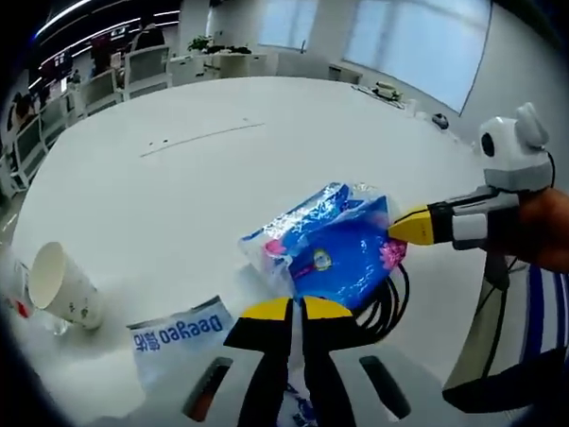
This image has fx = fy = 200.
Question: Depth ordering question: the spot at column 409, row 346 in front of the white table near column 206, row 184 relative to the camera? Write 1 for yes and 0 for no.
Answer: 1

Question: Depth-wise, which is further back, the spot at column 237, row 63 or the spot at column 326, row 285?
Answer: spot at column 237, row 63

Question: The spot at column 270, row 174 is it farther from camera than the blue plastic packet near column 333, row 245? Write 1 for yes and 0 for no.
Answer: 1

